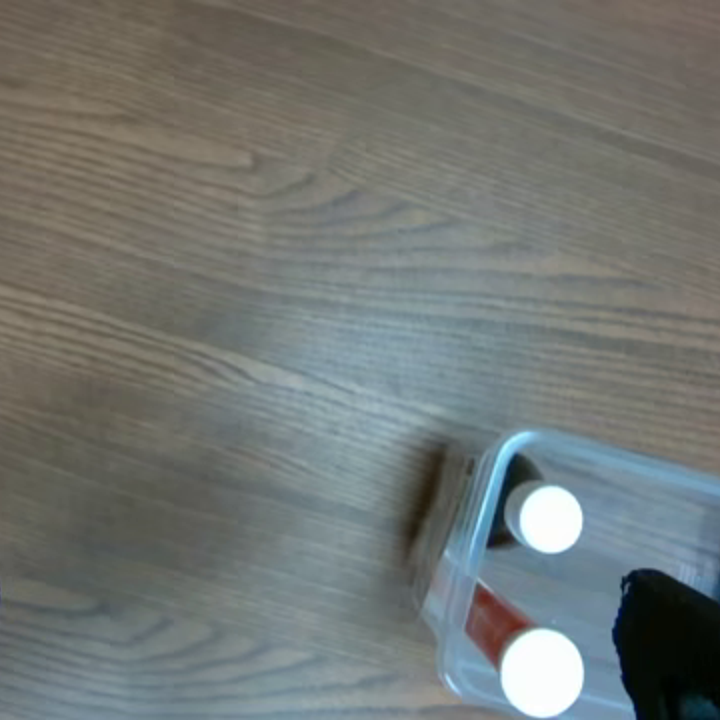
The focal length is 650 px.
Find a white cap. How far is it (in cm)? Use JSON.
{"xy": [545, 671], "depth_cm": 26.3}
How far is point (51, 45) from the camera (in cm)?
39.6
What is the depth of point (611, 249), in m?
0.427
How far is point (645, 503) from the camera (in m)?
0.419
